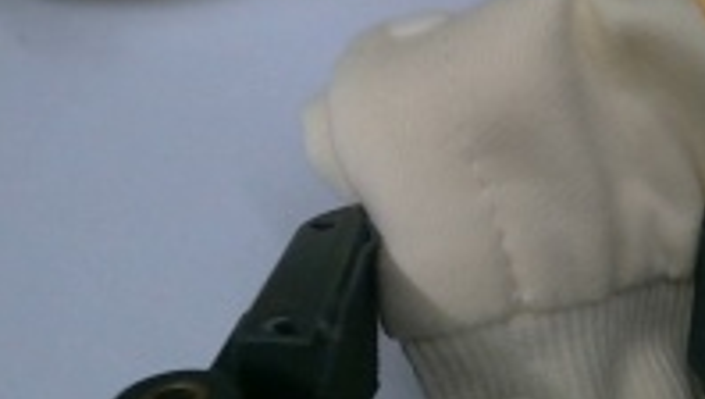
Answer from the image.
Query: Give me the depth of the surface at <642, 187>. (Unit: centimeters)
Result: About 8.7 centimeters
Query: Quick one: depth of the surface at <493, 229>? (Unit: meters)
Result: About 0.088 meters
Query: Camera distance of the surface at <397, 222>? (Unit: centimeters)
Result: About 9.1 centimeters
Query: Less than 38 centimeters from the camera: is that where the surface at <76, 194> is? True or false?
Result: True
